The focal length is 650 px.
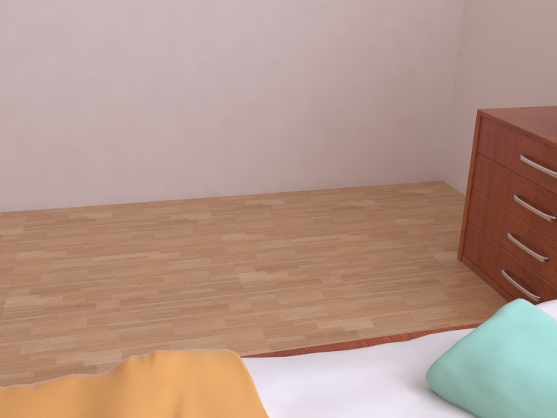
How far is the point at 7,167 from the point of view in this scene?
290 centimetres

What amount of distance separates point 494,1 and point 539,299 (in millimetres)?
1486

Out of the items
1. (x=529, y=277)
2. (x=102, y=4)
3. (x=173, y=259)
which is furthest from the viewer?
(x=102, y=4)

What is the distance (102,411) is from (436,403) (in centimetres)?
65

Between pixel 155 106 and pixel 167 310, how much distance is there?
1131 millimetres

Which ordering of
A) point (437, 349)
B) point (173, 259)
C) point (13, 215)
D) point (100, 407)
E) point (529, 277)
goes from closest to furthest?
point (100, 407), point (437, 349), point (529, 277), point (173, 259), point (13, 215)

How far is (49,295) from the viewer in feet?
7.49

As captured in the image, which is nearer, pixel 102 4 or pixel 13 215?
pixel 102 4

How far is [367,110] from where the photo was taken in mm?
3247

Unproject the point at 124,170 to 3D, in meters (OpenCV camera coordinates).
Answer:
(-0.72, -0.18, 3.04)

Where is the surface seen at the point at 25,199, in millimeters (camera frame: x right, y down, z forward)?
(-1156, -45, 2972)

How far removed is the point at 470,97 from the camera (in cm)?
318

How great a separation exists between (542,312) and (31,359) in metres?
1.43

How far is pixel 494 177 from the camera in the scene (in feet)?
7.64

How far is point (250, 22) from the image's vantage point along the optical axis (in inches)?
116

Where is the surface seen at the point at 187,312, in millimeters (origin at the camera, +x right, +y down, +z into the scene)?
(-307, 350, 2193)

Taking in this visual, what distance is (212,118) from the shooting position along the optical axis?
10.0ft

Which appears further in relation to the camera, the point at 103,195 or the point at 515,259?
the point at 103,195

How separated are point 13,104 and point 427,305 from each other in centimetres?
192

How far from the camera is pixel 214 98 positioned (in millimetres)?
3023

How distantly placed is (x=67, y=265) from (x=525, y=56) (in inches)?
81.7

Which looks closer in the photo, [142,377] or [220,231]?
[142,377]

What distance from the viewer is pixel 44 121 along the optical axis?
2.87m
